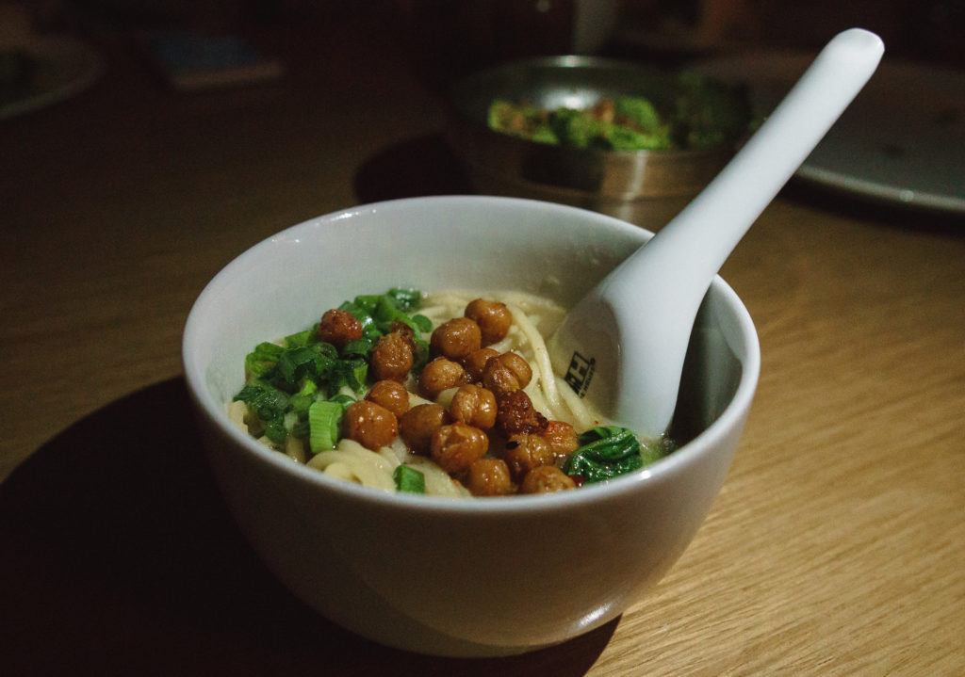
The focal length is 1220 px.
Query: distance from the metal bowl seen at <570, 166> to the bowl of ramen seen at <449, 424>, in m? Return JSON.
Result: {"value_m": 0.138}
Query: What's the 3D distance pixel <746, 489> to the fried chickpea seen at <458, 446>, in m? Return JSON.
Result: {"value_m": 0.090}
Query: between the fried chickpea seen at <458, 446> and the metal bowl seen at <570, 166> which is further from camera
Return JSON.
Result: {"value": "metal bowl"}
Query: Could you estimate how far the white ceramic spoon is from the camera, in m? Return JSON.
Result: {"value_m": 0.293}
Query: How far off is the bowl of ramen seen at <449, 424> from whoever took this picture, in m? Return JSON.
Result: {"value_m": 0.281}
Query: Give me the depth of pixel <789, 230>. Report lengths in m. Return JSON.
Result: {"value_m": 0.465}
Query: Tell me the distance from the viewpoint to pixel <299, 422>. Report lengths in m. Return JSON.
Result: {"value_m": 0.285}
